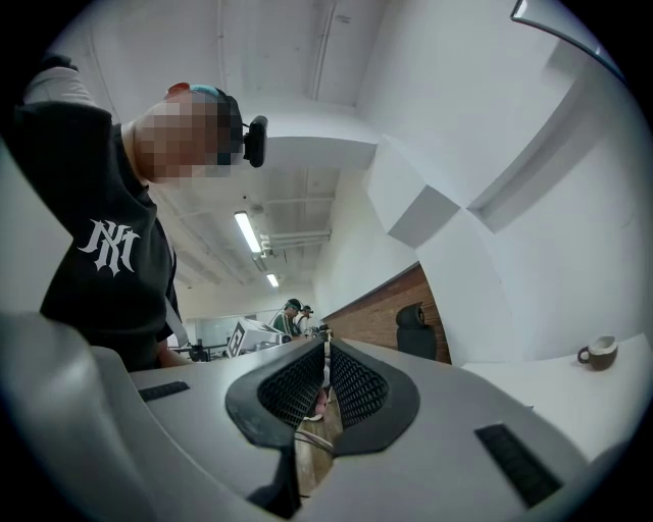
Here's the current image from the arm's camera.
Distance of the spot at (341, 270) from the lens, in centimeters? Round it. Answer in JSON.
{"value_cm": 261}
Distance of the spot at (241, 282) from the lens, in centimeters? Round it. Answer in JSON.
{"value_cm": 478}
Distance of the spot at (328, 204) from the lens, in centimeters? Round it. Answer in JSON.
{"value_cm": 269}
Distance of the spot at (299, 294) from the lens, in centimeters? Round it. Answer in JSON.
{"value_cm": 537}
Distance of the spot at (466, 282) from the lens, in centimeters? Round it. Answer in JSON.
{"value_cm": 59}
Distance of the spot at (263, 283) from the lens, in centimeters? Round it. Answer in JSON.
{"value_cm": 514}
